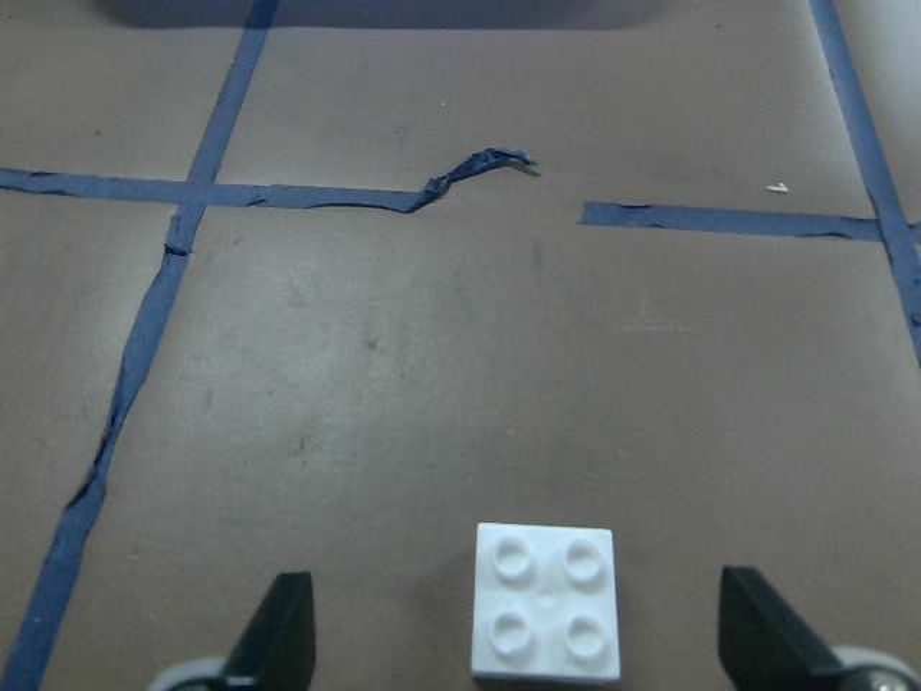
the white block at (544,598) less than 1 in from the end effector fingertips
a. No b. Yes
b
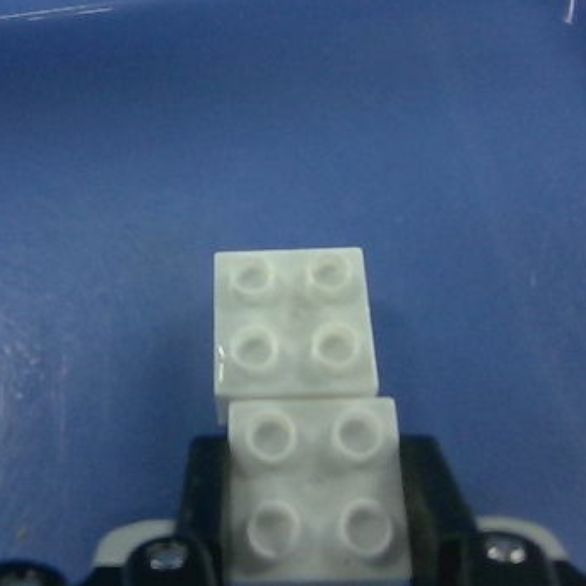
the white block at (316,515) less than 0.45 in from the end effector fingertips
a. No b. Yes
a
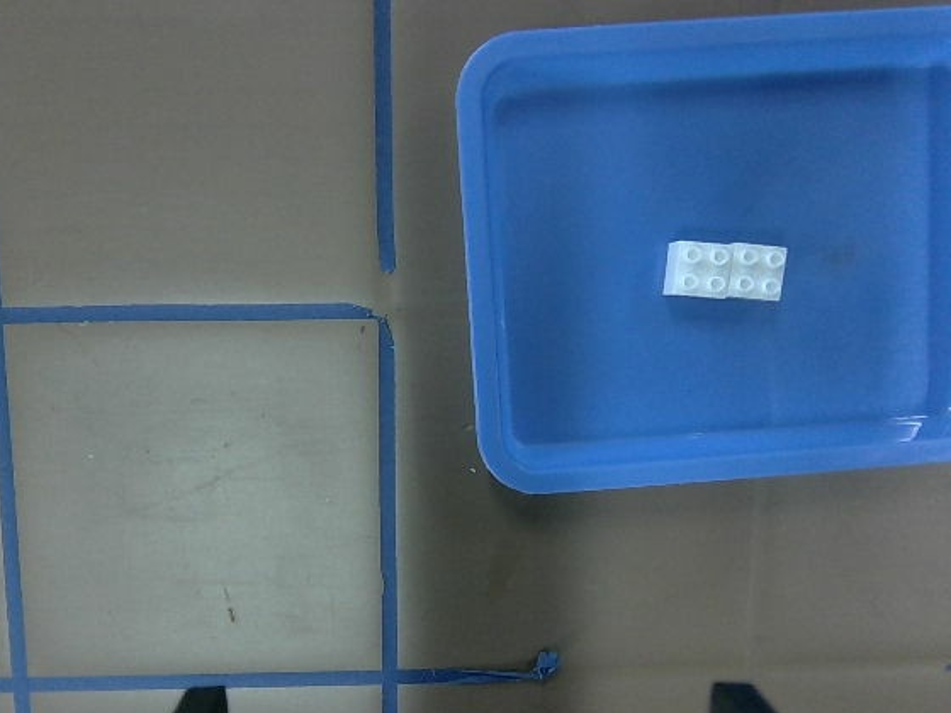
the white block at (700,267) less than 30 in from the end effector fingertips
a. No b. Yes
b
